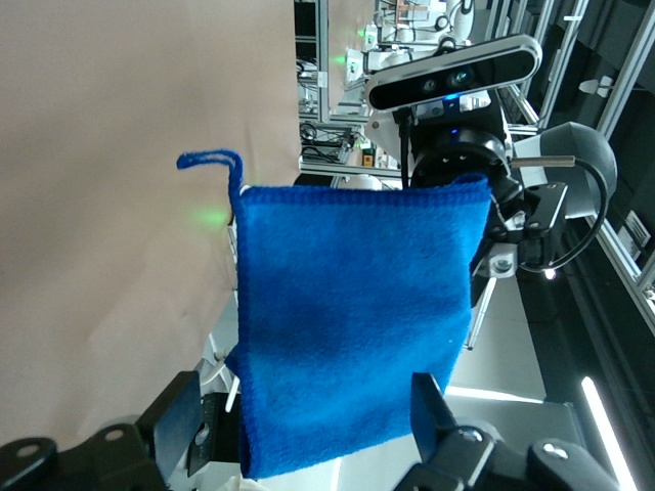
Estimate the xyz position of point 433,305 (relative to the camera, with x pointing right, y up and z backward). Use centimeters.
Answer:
(4.7, -2.5, -18.2)

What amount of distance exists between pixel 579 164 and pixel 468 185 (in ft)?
0.755

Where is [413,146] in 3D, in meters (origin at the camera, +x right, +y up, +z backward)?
(0.061, 0.076, -0.290)

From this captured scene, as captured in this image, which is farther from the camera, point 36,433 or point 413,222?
point 36,433

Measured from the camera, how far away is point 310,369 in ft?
0.600

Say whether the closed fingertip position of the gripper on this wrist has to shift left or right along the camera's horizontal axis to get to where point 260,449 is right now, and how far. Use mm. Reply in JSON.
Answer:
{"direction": "left", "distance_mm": 23}

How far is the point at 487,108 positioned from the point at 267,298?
19.8 cm

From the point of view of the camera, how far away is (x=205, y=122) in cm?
86.9

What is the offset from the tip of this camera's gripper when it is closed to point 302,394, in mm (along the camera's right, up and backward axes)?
(-3, -5, -21)

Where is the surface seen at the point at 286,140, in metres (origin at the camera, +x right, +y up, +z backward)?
(-0.168, 0.412, -1.494)

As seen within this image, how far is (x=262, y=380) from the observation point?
181mm

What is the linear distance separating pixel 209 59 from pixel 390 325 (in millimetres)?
859

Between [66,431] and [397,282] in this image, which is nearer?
[397,282]

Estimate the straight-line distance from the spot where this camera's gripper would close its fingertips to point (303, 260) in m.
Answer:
0.059

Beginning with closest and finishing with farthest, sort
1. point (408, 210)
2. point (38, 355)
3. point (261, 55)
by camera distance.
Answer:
point (408, 210) → point (38, 355) → point (261, 55)

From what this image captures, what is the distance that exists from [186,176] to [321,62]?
5.294 feet

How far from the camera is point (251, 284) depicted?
17.5 cm

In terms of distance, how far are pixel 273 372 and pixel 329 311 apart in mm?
38

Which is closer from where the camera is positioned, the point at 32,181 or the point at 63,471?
the point at 63,471

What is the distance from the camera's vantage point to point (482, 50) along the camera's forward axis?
244mm

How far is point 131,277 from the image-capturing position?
67.2cm

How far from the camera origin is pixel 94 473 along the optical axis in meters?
0.096

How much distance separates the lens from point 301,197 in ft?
0.561

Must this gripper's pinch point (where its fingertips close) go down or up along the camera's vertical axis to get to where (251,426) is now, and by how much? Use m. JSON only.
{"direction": "down", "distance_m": 0.020}

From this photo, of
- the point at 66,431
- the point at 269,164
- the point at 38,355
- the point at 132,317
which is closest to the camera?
the point at 38,355

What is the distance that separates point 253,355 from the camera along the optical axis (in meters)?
0.179

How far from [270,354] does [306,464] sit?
0.208 ft
